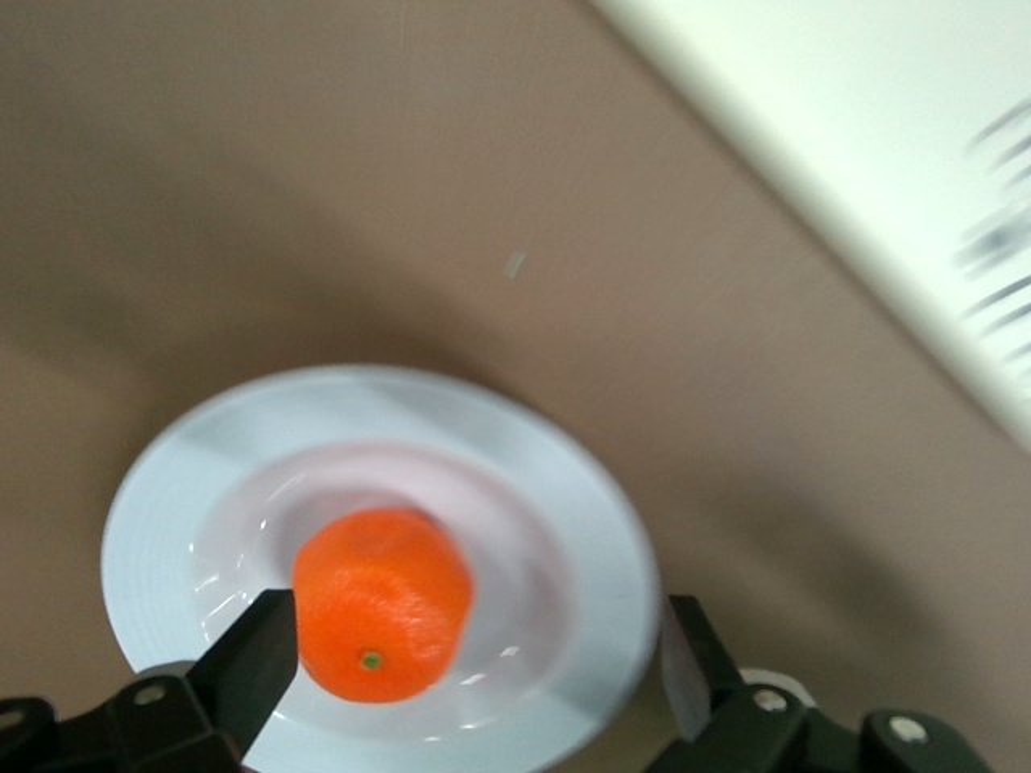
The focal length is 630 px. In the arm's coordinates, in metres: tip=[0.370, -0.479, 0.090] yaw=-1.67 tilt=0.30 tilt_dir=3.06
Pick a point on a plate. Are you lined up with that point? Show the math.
Plate: pixel (295, 450)
Going straight down, the gripper lands at: (490, 482)
Gap right in the image ≈ -0.071 m
Gap up in the image ≈ 0.016 m
Image right, in the arm's axes = (cos(yaw), sin(yaw)) = (cos(-1.67), sin(-1.67)) = (-0.099, -0.995)
Image up, in the arm's axes = (-sin(yaw), cos(yaw)) = (0.995, -0.099)
Move = gap right × image right + gap up × image up = -0.071 × (-0.099, -0.995) + 0.016 × (0.995, -0.099) = (0.023, 0.069) m
Target = tip + move = (0.370, -0.479) + (0.023, 0.069) = (0.393, -0.410) m
Distance to move = √(0.023² + 0.069²) = 0.073 m
Lined up (within 0.02 m)? 0.073 ≥ 0.02, so no
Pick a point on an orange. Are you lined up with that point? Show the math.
Orange: pixel (380, 578)
Going straight down, the gripper lands at: (490, 482)
Gap right in the image ≈ -0.039 m
Gap up in the image ≈ -0.022 m
Image right, in the arm's axes = (cos(yaw), sin(yaw)) = (cos(-1.67), sin(-1.67)) = (-0.099, -0.995)
Image up, in the arm's axes = (-sin(yaw), cos(yaw)) = (0.995, -0.099)
Move = gap right × image right + gap up × image up = -0.039 × (-0.099, -0.995) + (-0.022) × (0.995, -0.099) = (-0.018, 0.041) m
Target = tip + move = (0.370, -0.479) + (-0.018, 0.041) = (0.352, -0.438) m
Distance to move = √((-0.018)² + 0.041²) = 0.045 m
Lined up (within 0.02 m)? 0.045 ≥ 0.02, so no
